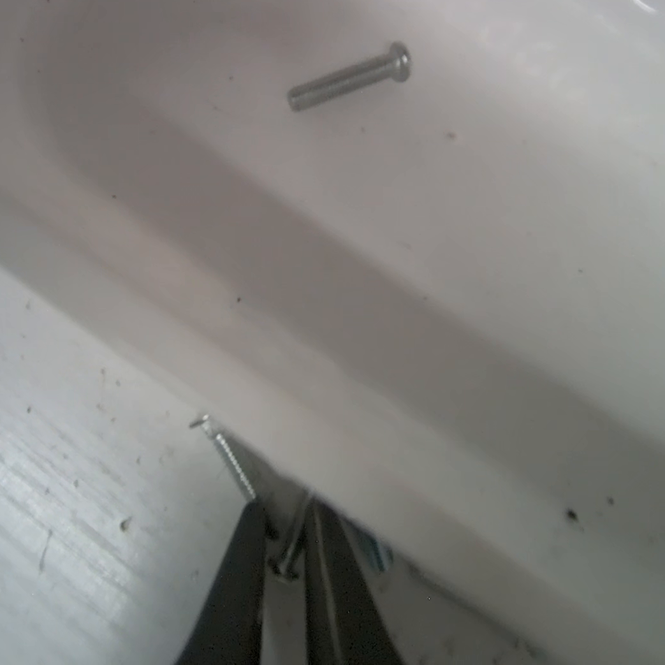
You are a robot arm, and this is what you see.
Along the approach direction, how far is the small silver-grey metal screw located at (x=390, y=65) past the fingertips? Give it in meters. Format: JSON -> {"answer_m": 0.074}
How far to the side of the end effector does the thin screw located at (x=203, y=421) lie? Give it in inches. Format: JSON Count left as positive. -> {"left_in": 0.8}
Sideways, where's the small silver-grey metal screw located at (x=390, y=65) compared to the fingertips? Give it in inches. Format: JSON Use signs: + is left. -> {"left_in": -1.2}
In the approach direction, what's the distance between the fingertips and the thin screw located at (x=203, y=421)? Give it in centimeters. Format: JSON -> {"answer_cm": 1.6}
